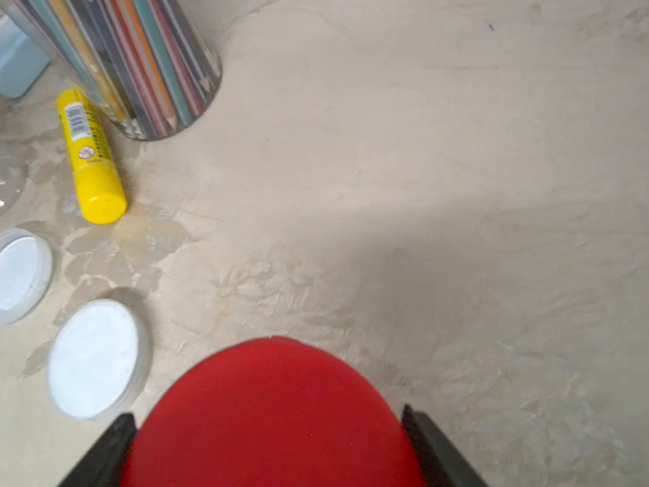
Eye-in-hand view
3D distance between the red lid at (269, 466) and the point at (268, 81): 8.7 in
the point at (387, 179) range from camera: 8.2 in
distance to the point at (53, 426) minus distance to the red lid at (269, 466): 4.6 in
